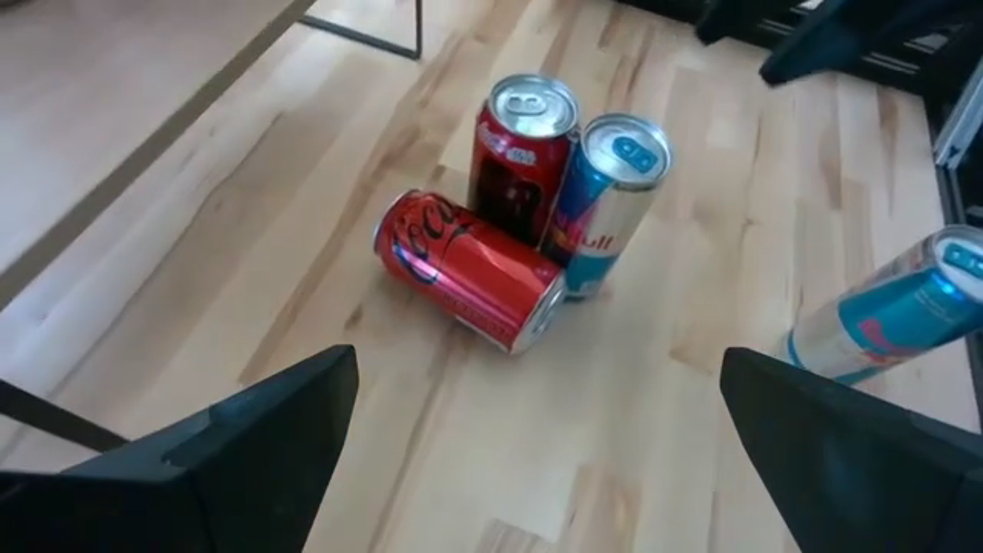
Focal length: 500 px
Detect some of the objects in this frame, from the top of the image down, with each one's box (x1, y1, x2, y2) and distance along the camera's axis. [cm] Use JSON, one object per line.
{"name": "red soda can", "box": [467, 74, 579, 247], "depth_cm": 28.1}
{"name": "blue energy drink can", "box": [542, 114, 671, 300], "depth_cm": 26.1}
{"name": "red soda can", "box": [373, 190, 565, 353], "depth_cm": 30.0}
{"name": "blue energy drink can", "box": [777, 226, 983, 386], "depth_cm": 25.8}

